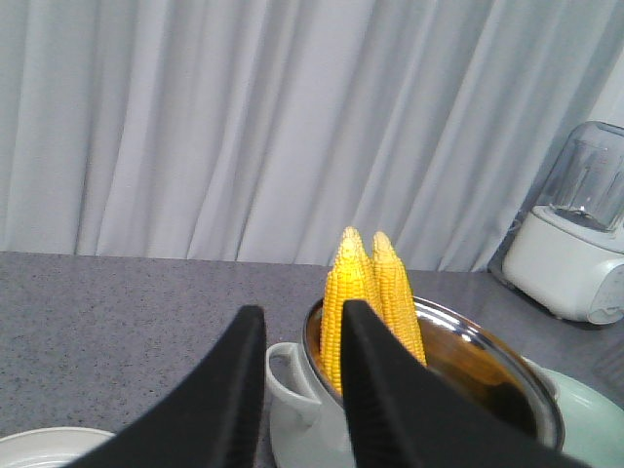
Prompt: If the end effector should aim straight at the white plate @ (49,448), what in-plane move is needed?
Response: 0.200 m to the left, 0.248 m down.

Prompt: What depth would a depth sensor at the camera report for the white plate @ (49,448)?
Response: 0.393 m.

